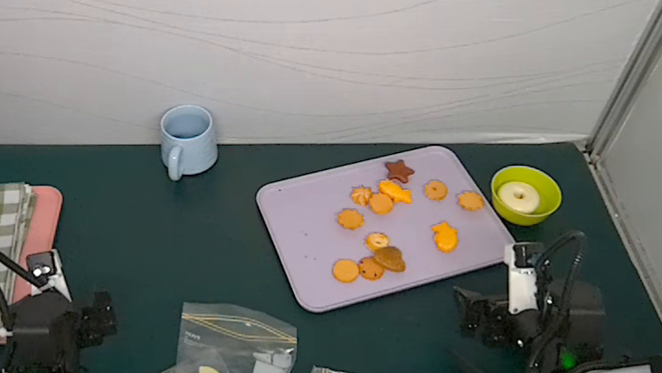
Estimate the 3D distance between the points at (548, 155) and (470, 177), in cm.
17.4
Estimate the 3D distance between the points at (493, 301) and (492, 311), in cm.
1.5
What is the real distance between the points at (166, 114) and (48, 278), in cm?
45.2
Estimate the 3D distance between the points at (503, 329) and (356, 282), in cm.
24.1
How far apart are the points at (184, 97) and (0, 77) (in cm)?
32.1
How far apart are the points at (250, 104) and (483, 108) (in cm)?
42.5
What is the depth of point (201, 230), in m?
1.123
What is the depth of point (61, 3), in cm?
104.6
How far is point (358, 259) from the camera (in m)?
1.075
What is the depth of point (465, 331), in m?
0.911
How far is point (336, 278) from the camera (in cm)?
106.2
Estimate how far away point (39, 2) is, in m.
1.045
